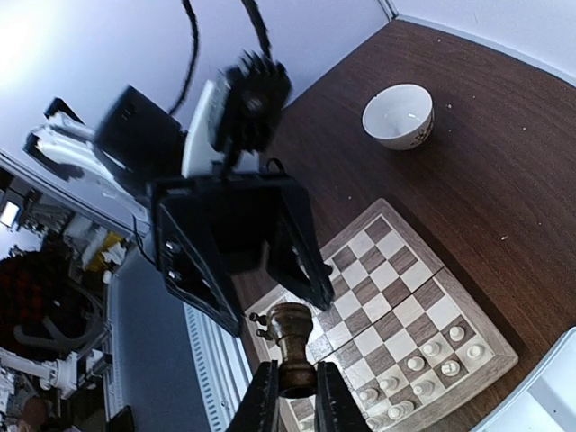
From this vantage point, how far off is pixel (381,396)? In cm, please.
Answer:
The camera is 29.7 cm from pixel (381,396).
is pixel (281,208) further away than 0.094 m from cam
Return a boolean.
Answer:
True
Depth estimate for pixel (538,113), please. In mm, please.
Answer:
Close to 343 mm.
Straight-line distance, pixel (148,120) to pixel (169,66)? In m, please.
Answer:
It comes to 0.520 m.
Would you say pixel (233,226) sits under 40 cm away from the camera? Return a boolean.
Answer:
True
